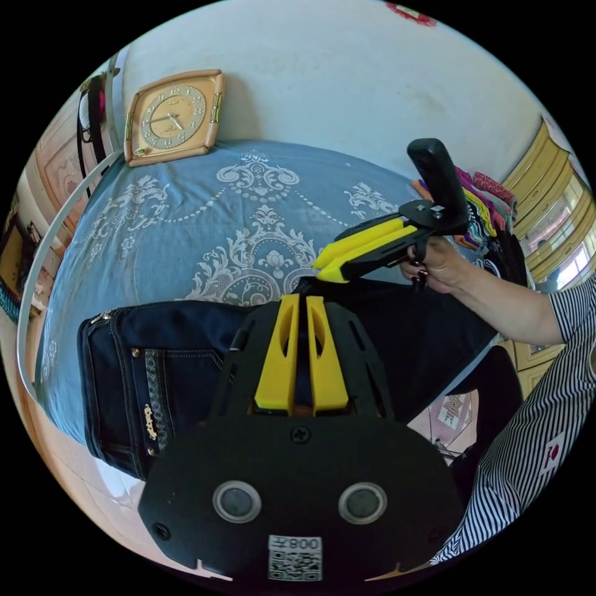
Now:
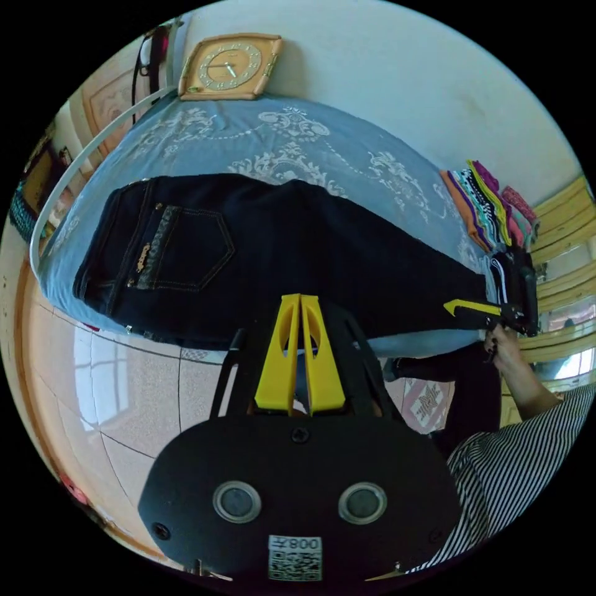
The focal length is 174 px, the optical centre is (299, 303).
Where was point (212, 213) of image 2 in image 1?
[203, 351]
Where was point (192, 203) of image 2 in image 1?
[175, 342]
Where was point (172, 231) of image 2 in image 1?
[168, 385]
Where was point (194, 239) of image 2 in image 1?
[197, 391]
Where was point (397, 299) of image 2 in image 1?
[417, 370]
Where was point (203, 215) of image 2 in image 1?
[194, 357]
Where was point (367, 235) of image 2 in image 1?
[376, 315]
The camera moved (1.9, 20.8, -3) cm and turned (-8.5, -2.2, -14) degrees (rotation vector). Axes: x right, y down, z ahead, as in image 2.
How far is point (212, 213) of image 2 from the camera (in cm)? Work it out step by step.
Same point in image 1: (203, 351)
Lens distortion: too large to triangulate
Estimated depth ≈ 34.0 cm
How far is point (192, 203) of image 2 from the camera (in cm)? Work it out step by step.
Same point in image 1: (175, 342)
Lens distortion: too large to triangulate
Estimated depth ≈ 32.3 cm
